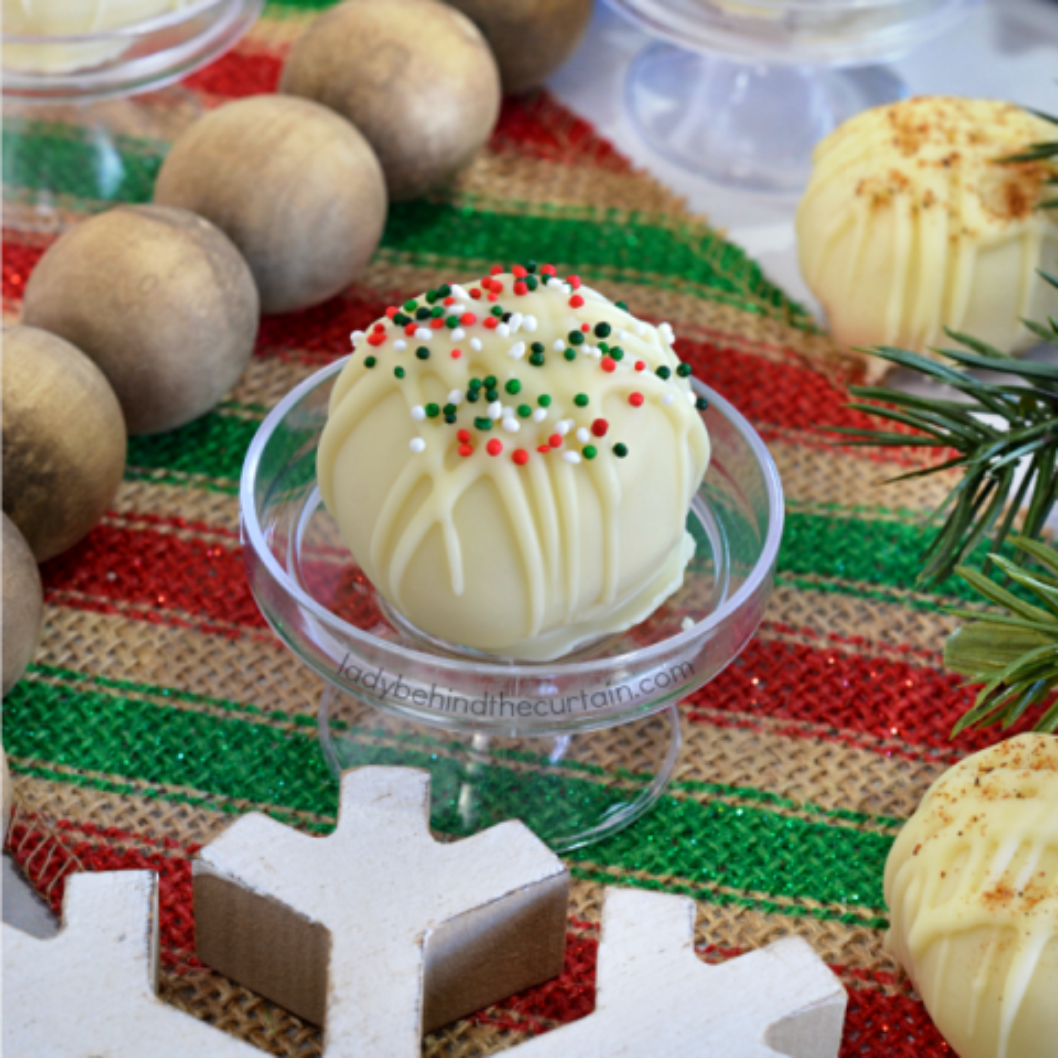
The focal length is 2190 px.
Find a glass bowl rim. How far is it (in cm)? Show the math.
Position in the image: (508, 664)
Endpoints: (243, 541), (768, 576)
Span in pixels = √((768 - 243)² + (576 - 541)²) = 526 px
Physical span ≈ 5.5 cm
Distance from the camera = focal length × physical span / span in pixels = 2190 × 5.5 / 526 = 22.9 cm
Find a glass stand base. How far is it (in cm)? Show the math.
Position in the image: (514, 768)
Endpoints: (320, 741), (664, 785)
Span in pixels = √((664 - 320)² + (785 - 741)²) = 347 px
Physical span ≈ 4.1 cm
Distance from the camera = focal length × physical span / span in pixels = 2190 × 4.1 / 347 = 25.9 cm
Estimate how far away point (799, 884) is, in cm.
24.8
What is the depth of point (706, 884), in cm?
24.8
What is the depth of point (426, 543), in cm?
23.2
